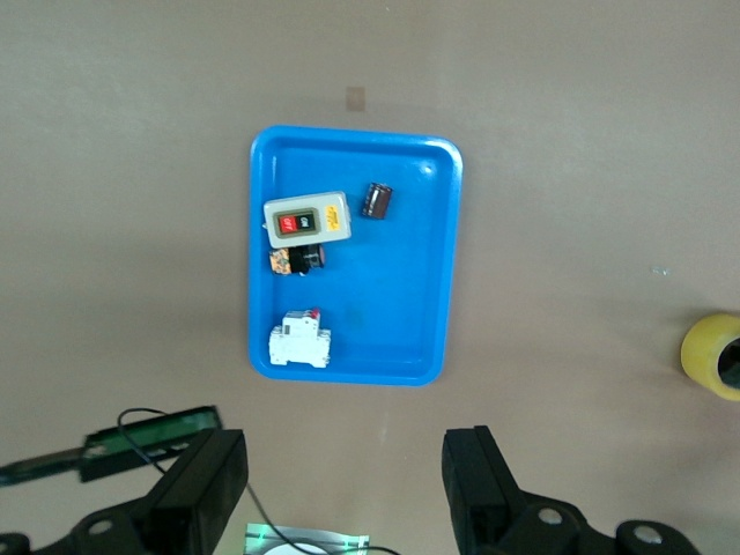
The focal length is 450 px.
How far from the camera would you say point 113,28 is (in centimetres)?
54.0

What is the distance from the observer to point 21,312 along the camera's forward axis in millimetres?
614

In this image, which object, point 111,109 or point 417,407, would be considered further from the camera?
point 417,407

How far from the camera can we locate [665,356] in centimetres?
65.0

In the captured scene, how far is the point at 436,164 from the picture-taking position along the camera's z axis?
581 mm

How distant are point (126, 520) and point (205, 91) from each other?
557 millimetres

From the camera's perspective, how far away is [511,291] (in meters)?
0.623

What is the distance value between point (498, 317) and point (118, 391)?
55.6 cm

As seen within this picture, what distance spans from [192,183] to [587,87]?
523mm

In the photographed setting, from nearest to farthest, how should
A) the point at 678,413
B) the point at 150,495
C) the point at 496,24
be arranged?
the point at 150,495, the point at 496,24, the point at 678,413

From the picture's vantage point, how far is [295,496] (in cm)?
68.7

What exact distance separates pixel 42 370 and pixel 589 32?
33.99 inches

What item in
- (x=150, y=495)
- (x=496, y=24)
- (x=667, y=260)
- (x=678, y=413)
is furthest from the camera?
(x=678, y=413)

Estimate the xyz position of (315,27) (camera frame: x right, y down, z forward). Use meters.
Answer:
(-0.072, -0.313, 0.545)

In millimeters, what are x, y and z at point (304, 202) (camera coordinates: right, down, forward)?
(-83, -96, 539)

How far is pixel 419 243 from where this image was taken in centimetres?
60.5

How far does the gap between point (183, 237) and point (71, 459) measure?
286 mm

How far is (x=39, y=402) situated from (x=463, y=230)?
2.142ft

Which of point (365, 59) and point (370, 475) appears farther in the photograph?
point (370, 475)

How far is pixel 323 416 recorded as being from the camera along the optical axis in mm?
658

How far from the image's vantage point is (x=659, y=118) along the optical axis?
57.6 centimetres

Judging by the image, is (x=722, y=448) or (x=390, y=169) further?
(x=722, y=448)

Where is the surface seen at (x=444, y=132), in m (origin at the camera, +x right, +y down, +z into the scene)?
(0.091, -0.193, 0.575)
